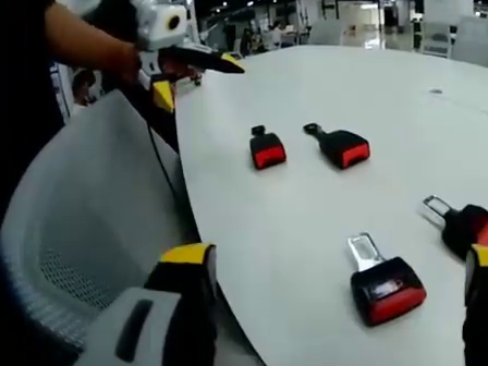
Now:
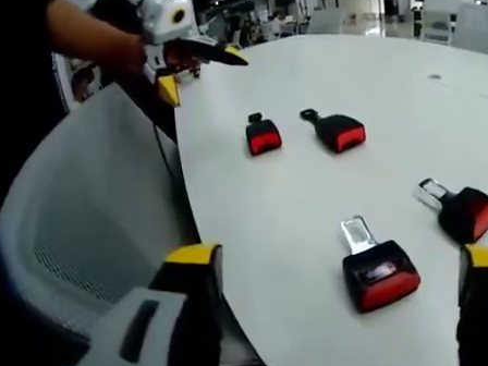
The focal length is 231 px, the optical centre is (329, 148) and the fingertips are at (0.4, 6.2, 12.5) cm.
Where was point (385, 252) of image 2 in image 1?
[391, 268]
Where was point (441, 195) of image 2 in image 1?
[445, 212]
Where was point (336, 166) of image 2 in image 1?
[340, 182]
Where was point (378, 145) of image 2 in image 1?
[382, 161]
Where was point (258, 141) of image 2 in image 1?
[263, 155]
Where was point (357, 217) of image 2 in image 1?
[364, 234]
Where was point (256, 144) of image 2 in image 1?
[261, 158]
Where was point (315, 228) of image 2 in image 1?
[322, 244]
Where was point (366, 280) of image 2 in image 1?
[374, 295]
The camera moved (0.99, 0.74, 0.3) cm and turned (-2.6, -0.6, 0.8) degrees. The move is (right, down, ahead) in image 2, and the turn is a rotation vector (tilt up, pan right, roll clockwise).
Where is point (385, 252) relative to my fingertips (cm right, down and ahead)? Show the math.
In image 1: (391, 268)
Lens distortion: too large to triangulate
Depth by eye ~ 15.9 cm
Right of the camera ~ 4.2 cm
Down from the camera ~ 7.9 cm
Offset = (right, down, depth) - fingertips = (4.2, 7.9, 15.9) - (0.4, 6.2, 12.5) = (3.8, 1.7, 3.4) cm
Would the fingertips close on that exact spot? no
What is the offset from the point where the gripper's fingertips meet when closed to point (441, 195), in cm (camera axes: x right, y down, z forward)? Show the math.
In image 1: (445, 212)
Lens distortion: too large to triangulate
Depth by eye ~ 21.2 cm
Right of the camera ~ 11.5 cm
Down from the camera ~ 4.8 cm
Offset = (right, down, depth) - fingertips = (11.5, 4.8, 21.2) - (0.4, 6.2, 12.5) = (11.1, -1.4, 8.7) cm
Would the fingertips close on that exact spot? no
